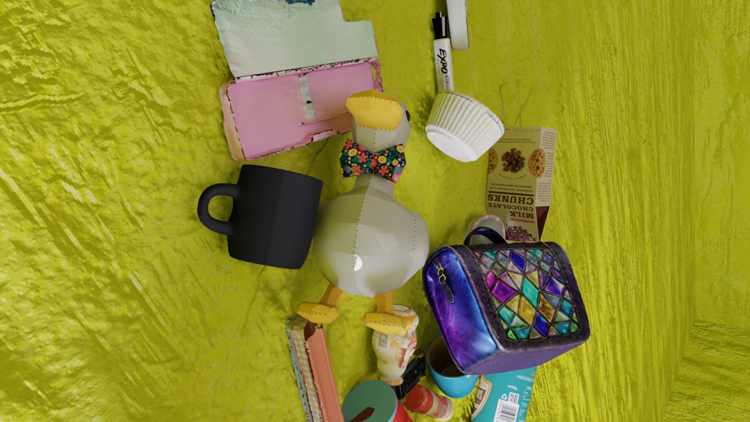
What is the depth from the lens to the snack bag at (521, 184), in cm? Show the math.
Edge pixels: (525, 126), (515, 241)
Real size parallel to the image plane ≈ 21.0 cm
Apparent size = √((525 - 515)² + (241 - 126)²) = 115 px
Focal length ≈ 540 px
Distance from the camera = focal length · real size / apparent size = 540 · 21.0 / 115 = 98.6 cm
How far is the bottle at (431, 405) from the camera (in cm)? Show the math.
Edge pixels: (406, 395), (451, 417)
Real size parallel to the image plane ≈ 8.1 cm
Apparent size = √((451 - 406)² + (417 - 395)²) = 50 px
Distance from the camera = focal length · real size / apparent size = 540 · 8.1 / 50 = 87.5 cm
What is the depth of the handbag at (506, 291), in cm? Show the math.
Edge pixels: (481, 227), (535, 366)
Real size parallel to the image plane ≈ 23.1 cm
Apparent size = √((535 - 481)² + (366 - 227)²) = 149 px
Distance from the camera = focal length · real size / apparent size = 540 · 23.1 / 149 = 83.7 cm
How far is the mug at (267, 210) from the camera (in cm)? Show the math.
Edge pixels: (198, 202), (315, 225)
Real size parallel to the image plane ≈ 12.1 cm
Apparent size = √((315 - 198)² + (225 - 202)²) = 119 px
Distance from the camera = focal length · real size / apparent size = 540 · 12.1 / 119 = 54.9 cm
